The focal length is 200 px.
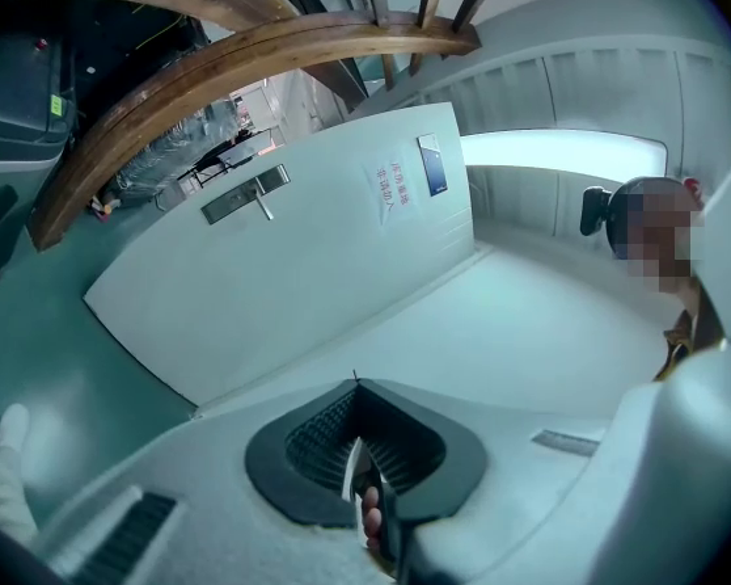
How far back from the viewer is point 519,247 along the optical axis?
1.142 metres

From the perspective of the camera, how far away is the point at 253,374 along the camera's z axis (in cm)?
93.1

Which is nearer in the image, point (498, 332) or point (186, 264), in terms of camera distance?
point (186, 264)

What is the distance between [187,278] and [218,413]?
2.474 feet

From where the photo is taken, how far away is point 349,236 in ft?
2.725

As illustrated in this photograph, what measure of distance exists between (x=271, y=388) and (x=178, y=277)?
67.7 centimetres

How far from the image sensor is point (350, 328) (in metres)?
1.062

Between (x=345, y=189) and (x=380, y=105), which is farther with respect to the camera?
(x=380, y=105)

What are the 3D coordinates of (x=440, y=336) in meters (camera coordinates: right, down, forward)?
(0.340, 0.198, 0.863)

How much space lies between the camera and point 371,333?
994 mm

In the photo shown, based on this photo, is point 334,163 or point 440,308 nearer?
point 334,163

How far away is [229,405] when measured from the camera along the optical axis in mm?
841

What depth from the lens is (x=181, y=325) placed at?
66.4cm

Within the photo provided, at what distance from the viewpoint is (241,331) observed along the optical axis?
0.804 m

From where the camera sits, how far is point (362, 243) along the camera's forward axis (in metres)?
0.871

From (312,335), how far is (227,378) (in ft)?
1.763

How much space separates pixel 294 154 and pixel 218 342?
34.71 inches

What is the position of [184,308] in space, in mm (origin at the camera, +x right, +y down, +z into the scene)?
(-766, 76, 646)

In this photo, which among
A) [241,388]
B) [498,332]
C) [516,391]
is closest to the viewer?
[516,391]

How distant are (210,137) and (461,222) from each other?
1648 millimetres

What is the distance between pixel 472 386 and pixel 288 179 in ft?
3.334

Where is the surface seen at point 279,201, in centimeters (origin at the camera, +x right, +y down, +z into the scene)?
(-31.5, -34.0, 65.2)

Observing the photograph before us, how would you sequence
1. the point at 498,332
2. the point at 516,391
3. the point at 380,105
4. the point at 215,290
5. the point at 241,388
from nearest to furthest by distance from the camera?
the point at 516,391 → the point at 215,290 → the point at 498,332 → the point at 241,388 → the point at 380,105
